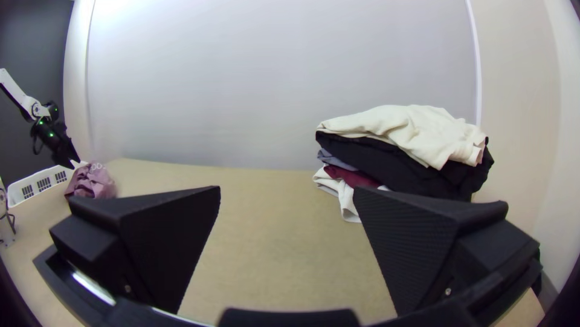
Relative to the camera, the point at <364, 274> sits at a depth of 8.1 in.
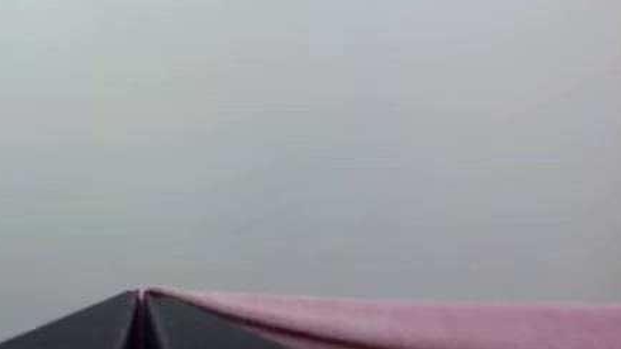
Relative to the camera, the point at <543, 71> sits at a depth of 24.7 in.
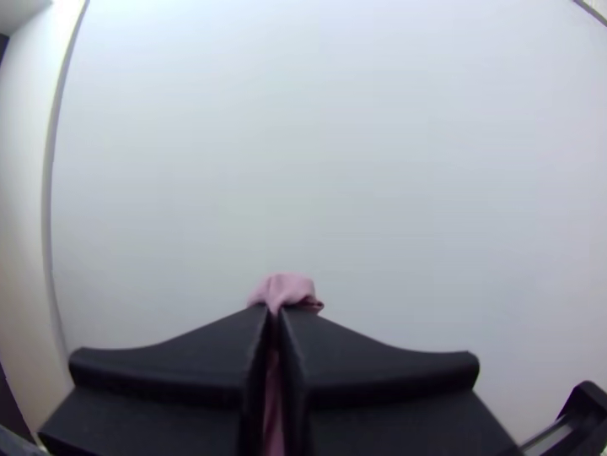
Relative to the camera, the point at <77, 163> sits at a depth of 18.0 in.
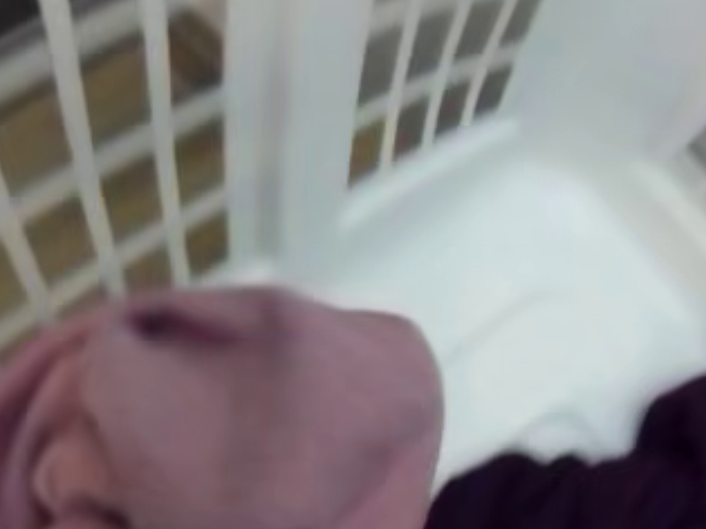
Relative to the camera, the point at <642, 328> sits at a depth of 11.7 in.
